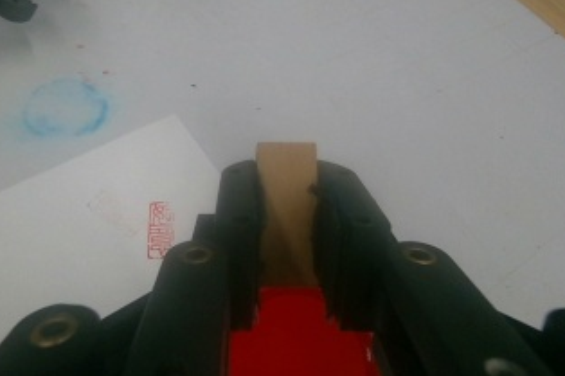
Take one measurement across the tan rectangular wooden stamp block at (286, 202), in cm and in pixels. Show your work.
Physical span ≈ 3.5 cm
Opposite edges: (286, 143), (286, 285)
Span in pixels = 285 - 143 = 142 px
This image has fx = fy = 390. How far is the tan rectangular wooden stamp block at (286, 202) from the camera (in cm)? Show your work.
Depth = focal length * physical span / span in pixels = 390 * 3.5 / 142 = 9.6 cm
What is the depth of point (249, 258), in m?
0.08
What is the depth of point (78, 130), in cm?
23.1
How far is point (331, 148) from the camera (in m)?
0.25
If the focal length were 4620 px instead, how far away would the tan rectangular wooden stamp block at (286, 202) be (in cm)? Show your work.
Depth = focal length * physical span / span in pixels = 4620 * 3.5 / 142 = 113.9 cm
